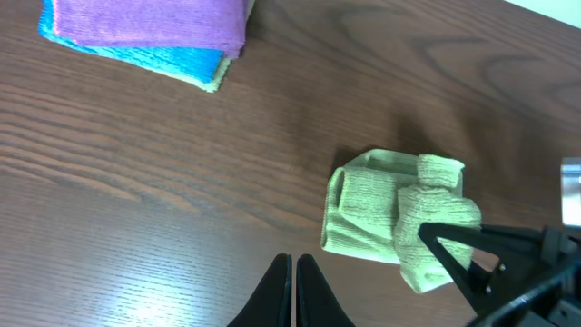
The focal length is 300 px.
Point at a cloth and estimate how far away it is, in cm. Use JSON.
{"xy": [105, 23], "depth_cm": 22.4}
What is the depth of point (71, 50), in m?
0.29
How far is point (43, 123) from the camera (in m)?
0.28
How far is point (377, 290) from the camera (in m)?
0.32
